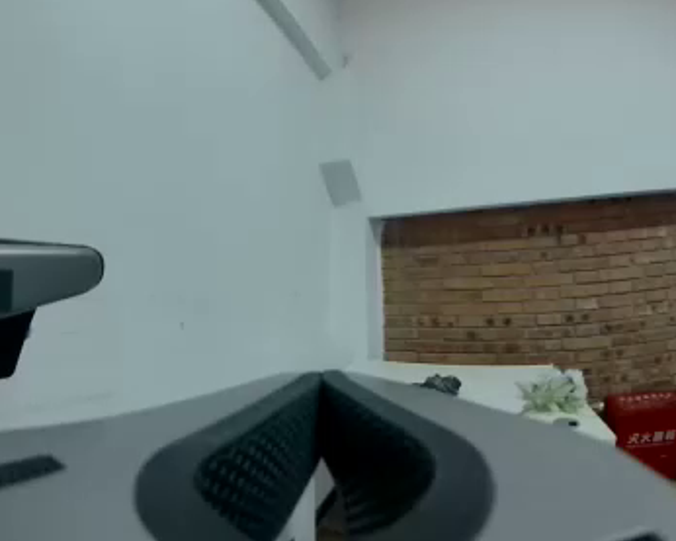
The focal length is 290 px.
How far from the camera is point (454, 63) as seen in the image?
1230 mm

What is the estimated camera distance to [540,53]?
1065 mm

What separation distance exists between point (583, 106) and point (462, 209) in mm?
776

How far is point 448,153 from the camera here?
125.1 cm

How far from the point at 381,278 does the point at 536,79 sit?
1.258 m

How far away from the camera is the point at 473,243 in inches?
53.26

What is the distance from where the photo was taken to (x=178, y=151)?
58.9 centimetres

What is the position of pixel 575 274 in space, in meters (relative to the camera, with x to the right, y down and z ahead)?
(1.087, 0.050, 1.167)

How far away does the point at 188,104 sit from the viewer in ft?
1.969

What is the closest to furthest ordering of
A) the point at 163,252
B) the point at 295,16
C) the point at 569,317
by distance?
the point at 163,252
the point at 295,16
the point at 569,317

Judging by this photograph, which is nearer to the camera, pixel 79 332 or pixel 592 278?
pixel 79 332

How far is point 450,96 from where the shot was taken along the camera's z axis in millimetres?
1243

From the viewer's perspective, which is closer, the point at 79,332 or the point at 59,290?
the point at 59,290

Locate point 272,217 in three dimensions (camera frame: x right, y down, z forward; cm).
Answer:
(-21.5, -17.1, 94.2)

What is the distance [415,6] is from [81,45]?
1.771m

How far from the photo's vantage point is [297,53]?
1.111m

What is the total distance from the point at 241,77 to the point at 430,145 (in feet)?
2.971

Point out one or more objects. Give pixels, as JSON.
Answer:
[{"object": "umbrella", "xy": [440, 385]}]
